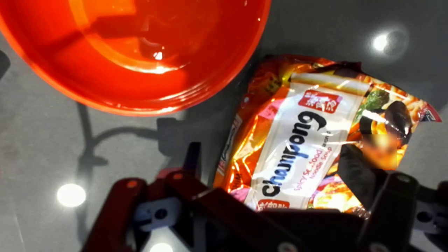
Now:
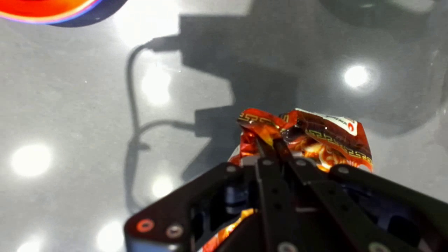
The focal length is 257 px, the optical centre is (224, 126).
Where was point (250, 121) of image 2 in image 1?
moved
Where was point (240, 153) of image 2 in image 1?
moved
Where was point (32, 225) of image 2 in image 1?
out of view
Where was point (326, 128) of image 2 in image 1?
moved
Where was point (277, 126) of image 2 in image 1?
moved
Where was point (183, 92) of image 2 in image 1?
hidden
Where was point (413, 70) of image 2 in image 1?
out of view
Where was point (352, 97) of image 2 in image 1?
out of view
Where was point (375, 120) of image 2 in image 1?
out of view
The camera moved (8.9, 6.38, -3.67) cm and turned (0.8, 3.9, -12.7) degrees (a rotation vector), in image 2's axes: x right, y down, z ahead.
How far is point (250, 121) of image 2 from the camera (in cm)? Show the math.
In image 1: it moved, so can't triangulate
Estimated depth ≈ 16.3 cm
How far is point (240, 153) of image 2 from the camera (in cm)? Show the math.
In image 1: it moved, so can't triangulate
Estimated depth ≈ 15.6 cm
